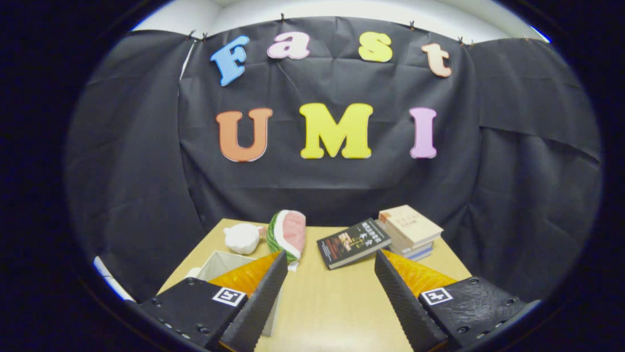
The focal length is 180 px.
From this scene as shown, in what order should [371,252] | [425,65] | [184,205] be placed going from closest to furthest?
[371,252] < [425,65] < [184,205]

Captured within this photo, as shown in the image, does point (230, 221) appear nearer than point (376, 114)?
No

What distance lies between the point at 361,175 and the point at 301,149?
0.339m

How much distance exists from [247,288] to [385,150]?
90.3 centimetres

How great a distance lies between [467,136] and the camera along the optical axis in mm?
750

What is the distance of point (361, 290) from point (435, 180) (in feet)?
2.596

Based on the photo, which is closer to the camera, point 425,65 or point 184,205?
point 425,65

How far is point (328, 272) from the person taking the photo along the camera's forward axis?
569 mm

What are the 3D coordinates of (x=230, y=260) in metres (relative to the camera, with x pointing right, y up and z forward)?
(-0.258, -0.286, 0.450)

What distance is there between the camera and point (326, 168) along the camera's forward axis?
0.911 meters

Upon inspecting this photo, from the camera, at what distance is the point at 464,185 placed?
819 mm

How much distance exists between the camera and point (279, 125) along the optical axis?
34.71 inches

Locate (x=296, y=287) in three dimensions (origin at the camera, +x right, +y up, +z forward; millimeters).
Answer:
(-69, -423, 496)

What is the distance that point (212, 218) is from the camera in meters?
1.055

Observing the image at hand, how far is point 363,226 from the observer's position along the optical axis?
680mm

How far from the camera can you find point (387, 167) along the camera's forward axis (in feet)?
2.853

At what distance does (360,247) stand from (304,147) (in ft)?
1.945
